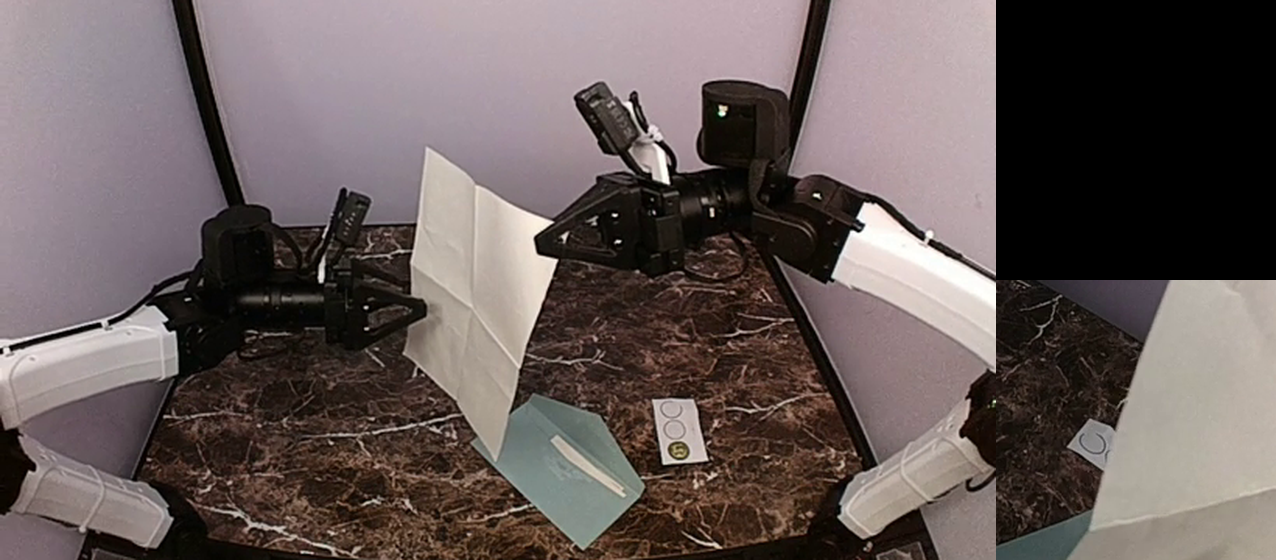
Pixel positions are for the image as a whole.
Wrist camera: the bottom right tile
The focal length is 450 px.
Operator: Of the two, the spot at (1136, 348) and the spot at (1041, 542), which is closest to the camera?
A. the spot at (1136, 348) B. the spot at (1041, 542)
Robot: B
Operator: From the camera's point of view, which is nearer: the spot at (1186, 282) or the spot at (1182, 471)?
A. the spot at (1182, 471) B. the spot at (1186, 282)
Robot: B
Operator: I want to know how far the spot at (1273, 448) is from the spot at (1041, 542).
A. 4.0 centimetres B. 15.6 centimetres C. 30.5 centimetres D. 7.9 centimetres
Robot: C
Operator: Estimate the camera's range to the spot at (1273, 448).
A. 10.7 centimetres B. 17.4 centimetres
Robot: A
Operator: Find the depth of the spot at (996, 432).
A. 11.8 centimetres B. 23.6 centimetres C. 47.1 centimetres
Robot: C
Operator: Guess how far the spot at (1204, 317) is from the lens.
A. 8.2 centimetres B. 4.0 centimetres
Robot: A
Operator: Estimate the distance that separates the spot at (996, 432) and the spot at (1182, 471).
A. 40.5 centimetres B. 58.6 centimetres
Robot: A
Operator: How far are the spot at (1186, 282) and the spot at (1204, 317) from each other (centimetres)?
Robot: 0.8 centimetres
